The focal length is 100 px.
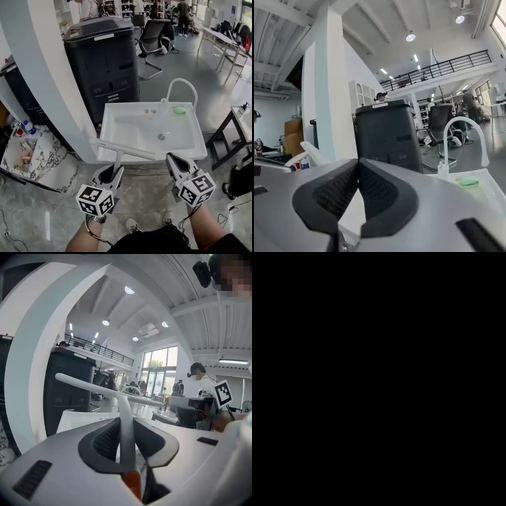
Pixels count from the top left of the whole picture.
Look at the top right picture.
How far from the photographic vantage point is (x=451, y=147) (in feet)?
7.594

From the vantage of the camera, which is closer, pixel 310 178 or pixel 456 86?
pixel 310 178

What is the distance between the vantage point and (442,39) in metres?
4.059

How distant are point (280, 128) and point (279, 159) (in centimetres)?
254.0

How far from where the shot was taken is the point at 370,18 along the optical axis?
325.1cm

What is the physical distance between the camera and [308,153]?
20.2cm

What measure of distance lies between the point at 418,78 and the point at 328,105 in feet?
20.040

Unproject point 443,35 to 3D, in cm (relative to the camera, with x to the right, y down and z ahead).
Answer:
(362.5, -451.2, 393.0)

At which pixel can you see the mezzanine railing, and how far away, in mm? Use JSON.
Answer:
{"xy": [437, 68], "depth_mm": 4858}

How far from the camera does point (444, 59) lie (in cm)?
454.7

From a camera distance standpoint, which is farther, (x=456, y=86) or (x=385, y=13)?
(x=456, y=86)

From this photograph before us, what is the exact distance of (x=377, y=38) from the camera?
4.594 meters

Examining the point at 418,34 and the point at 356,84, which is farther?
the point at 418,34

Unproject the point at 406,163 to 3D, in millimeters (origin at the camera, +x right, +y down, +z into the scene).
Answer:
(227, 314, 888)

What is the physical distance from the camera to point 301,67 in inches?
70.35

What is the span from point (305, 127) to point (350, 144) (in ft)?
3.342

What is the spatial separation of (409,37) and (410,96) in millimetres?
3093

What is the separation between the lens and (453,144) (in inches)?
90.14
